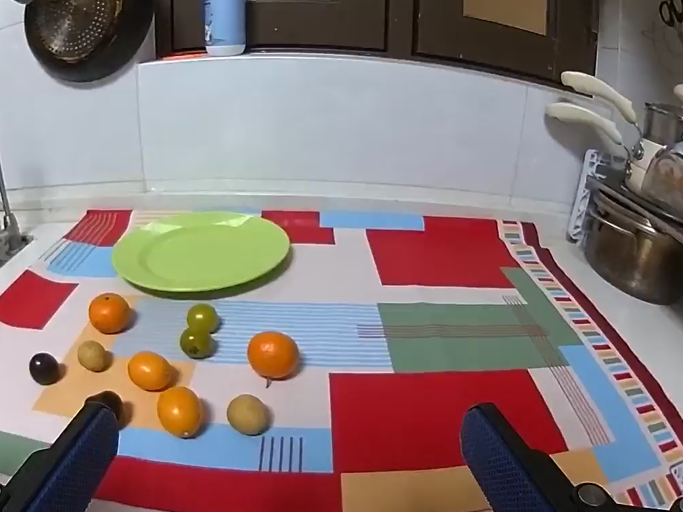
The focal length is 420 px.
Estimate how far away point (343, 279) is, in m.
0.475
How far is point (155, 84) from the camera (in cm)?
53.9
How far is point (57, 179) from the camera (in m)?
0.617
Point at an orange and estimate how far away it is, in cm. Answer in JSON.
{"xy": [274, 354], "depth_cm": 31.4}
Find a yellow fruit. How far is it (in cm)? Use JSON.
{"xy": [180, 412], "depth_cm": 26.5}
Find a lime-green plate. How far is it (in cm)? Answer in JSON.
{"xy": [191, 250], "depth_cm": 52.6}
